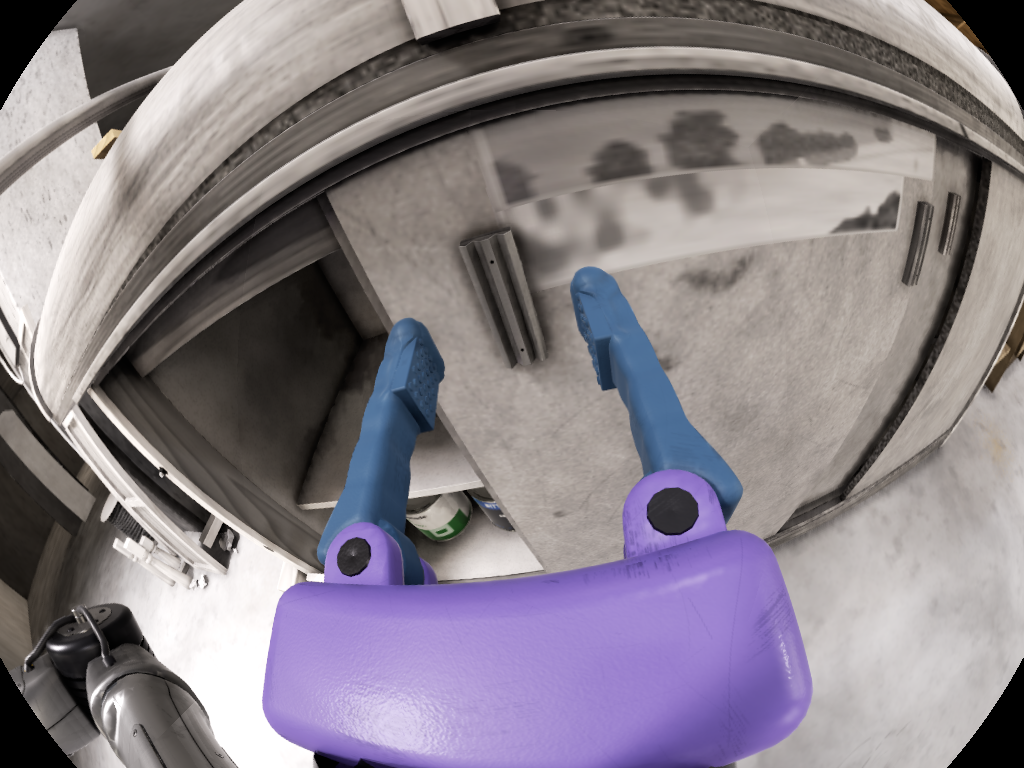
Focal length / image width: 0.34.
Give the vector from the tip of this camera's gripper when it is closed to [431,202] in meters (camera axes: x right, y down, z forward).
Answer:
(-0.035, -0.064, 0.015)

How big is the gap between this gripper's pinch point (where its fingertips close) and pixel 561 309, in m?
0.070

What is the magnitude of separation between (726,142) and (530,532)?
403 mm

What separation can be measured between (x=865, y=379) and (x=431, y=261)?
449mm

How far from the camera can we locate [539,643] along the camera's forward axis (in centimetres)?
3.4

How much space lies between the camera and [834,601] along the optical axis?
16.96 inches

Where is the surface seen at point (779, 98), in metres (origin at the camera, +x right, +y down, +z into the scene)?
(0.143, -0.152, 0.101)

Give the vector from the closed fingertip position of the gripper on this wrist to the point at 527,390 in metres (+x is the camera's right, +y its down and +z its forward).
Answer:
(0.014, 0.027, 0.099)

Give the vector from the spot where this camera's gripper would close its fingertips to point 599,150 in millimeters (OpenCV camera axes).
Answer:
(44, -86, 0)

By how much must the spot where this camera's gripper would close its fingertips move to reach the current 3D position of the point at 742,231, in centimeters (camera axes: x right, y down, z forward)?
(13.7, -6.5, 2.4)

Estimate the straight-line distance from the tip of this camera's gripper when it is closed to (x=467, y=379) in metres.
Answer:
0.096

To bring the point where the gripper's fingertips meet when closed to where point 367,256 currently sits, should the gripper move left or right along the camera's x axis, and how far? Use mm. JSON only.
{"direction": "left", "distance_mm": 72}

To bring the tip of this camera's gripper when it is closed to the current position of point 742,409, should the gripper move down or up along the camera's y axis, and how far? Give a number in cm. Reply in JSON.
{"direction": "down", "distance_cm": 4.5}

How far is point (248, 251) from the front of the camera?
200 mm

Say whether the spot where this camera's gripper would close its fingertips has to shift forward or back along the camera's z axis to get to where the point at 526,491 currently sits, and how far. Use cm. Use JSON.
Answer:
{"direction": "forward", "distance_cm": 18.5}

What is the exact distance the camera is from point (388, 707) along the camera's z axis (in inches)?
1.19

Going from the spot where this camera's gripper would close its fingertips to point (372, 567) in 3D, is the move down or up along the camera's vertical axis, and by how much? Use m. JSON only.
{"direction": "down", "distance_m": 0.060}

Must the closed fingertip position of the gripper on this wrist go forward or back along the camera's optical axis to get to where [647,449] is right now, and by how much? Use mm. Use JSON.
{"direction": "back", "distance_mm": 64}

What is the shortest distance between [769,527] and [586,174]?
69.1 cm

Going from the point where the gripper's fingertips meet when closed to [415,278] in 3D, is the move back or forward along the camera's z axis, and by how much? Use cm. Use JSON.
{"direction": "forward", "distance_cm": 4.2}
